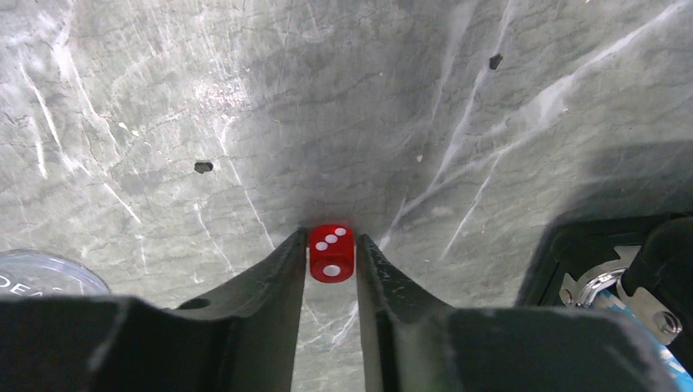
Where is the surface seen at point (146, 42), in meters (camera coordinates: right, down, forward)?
(-0.057, -0.044, 0.099)

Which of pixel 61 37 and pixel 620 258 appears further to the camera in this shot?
pixel 620 258

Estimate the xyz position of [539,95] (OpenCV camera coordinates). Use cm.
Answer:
(6.5, -3.4, 11.6)

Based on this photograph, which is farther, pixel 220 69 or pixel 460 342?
pixel 220 69

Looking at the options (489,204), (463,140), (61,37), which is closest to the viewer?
(61,37)

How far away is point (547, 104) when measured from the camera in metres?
0.119

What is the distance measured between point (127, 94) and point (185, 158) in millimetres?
26

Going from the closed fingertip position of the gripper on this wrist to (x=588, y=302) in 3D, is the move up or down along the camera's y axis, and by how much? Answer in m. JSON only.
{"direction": "down", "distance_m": 0.023}

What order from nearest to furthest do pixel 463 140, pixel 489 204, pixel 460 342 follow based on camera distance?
1. pixel 460 342
2. pixel 463 140
3. pixel 489 204

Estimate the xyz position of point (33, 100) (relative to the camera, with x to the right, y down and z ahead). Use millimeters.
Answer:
(-96, -30, 108)

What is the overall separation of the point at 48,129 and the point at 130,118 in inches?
1.09

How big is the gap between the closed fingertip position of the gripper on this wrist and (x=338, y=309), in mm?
56

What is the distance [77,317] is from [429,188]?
0.121 m

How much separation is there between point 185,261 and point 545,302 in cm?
16.3

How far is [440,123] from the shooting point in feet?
0.396

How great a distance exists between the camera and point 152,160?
12.3 cm

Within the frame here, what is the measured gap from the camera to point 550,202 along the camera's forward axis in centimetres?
14.7

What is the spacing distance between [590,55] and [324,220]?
4.21 inches

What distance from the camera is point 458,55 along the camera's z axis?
0.349 ft

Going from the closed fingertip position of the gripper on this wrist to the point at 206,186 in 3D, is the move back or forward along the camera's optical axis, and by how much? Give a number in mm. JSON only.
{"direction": "back", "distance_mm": 18}

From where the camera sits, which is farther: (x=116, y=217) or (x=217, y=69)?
(x=116, y=217)

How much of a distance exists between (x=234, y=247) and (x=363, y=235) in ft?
0.186

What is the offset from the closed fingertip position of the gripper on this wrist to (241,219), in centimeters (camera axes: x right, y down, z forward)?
(-3.6, -0.9, -0.7)

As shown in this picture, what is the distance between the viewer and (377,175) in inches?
5.24

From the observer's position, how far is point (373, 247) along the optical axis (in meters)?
0.123

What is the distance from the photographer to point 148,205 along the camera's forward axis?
0.135 metres

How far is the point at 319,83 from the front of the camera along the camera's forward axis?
110 millimetres
